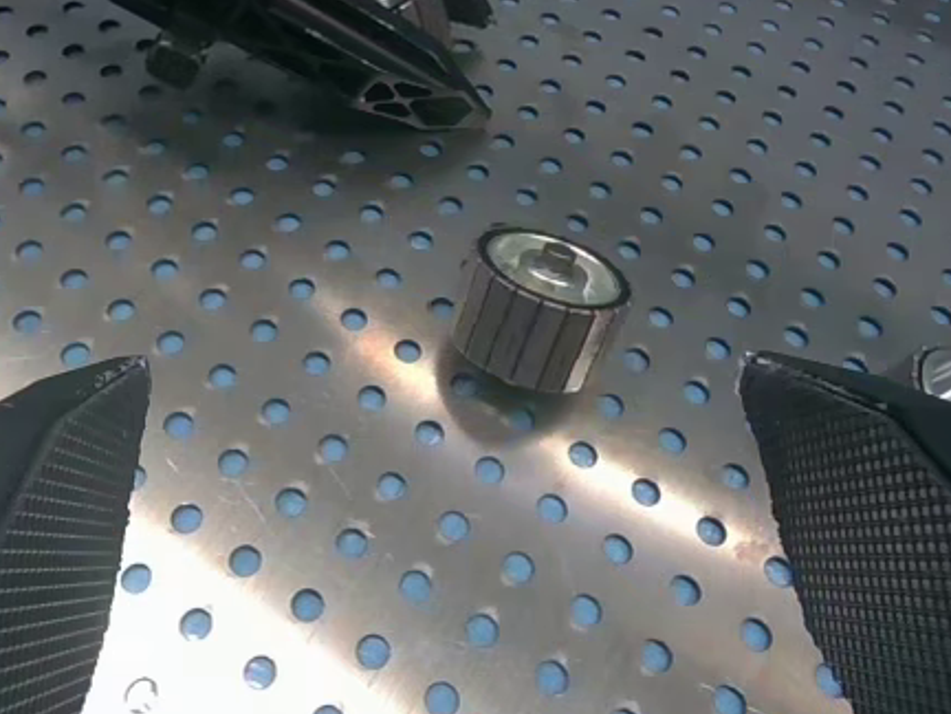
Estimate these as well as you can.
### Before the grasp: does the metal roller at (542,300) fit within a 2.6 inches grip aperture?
yep

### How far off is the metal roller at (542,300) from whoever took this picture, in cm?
roughly 18.6 centimeters

